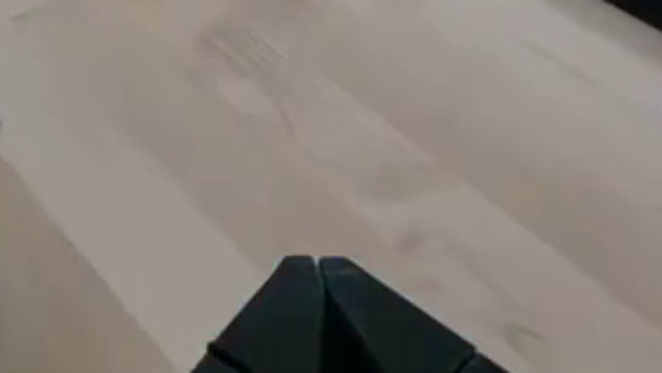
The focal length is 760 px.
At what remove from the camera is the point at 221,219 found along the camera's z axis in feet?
0.946

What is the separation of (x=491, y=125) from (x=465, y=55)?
48mm

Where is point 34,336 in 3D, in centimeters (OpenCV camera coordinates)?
(-10.0, 5.0, 24.6)

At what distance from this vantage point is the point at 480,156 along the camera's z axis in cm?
32.7

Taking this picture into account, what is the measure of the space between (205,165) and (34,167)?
0.069 meters

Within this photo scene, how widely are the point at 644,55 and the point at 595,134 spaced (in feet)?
0.232

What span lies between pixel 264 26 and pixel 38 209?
0.148 m

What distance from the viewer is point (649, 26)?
0.404 m

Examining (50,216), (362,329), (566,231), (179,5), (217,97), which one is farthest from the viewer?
(179,5)

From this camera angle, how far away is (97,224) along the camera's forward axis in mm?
279

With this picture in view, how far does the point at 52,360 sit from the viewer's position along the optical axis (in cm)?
24.2

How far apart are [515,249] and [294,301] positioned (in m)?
0.219

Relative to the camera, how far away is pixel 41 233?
0.274 m

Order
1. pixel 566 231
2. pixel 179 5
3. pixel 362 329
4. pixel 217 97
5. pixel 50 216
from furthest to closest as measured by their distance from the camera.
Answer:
pixel 179 5, pixel 217 97, pixel 566 231, pixel 50 216, pixel 362 329

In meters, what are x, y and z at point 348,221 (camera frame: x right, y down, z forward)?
(0.005, 0.013, 0.295)

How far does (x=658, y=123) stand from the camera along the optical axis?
0.354 metres

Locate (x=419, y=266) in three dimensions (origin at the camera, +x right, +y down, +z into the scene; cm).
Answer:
(3.1, 2.9, 28.6)

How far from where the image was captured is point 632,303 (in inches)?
11.26

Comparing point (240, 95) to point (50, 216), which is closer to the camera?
point (50, 216)

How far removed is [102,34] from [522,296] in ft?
0.729

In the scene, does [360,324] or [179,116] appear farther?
[179,116]

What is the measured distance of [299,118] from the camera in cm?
32.9

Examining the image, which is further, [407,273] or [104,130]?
[104,130]
